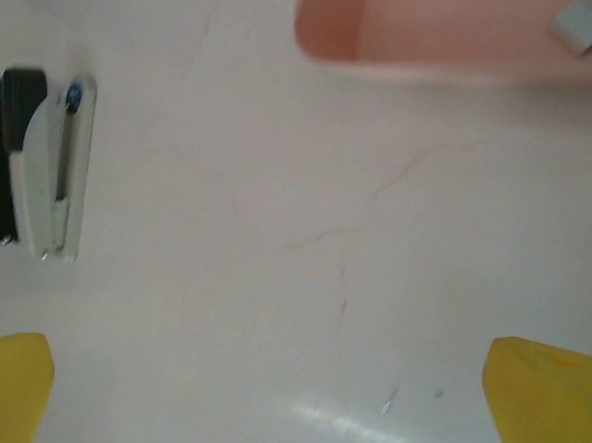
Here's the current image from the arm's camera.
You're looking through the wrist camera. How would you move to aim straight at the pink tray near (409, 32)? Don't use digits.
six centimetres right; five centimetres up
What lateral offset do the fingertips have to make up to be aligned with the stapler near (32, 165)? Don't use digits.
eighteen centimetres left
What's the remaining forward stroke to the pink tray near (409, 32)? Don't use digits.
fourteen centimetres
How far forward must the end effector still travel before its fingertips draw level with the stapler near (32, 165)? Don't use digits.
twenty-four centimetres
